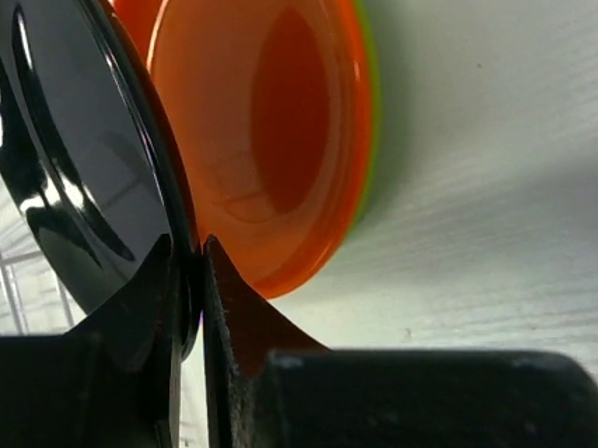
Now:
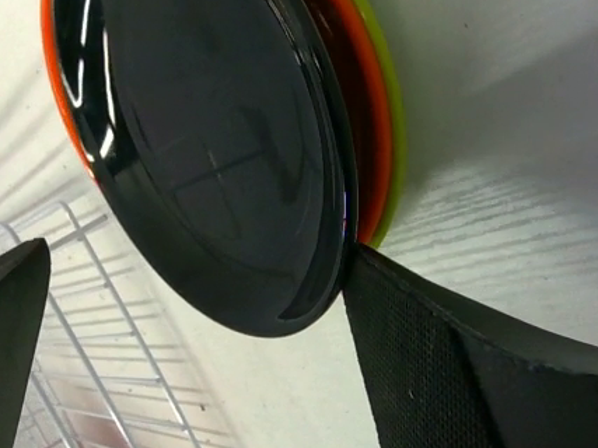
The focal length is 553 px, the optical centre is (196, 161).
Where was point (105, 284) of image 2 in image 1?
hidden
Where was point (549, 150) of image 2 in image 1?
[546, 192]
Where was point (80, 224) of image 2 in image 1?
hidden
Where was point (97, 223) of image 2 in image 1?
hidden
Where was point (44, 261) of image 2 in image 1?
on the gripper
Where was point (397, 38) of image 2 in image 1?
[416, 72]
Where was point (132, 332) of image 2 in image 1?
hidden
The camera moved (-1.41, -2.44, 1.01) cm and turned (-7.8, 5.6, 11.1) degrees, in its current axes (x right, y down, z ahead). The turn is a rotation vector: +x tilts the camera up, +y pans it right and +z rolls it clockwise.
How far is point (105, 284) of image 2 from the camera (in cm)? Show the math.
In image 1: hidden, so can't triangulate
Estimated depth ~ 34.0 cm
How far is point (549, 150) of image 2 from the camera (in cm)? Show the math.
In image 1: (546, 192)
Lens distortion: small
With the camera's turn undone = (546, 192) rotated by (7.8, -5.6, -11.1) degrees = (470, 57)
Parallax in y = 57 - 150 = -93 px
Pixels from centre = 57 - 161 = -104 px
Depth = (focal length * move down - pixels from centre * move ahead) / parallax = (553 * (-2.44) - (-104) * 1.01) / (-93) = (-1349.32 - (-105.04)) / (-93) = -1244.28 / (-93) = 13.4 cm
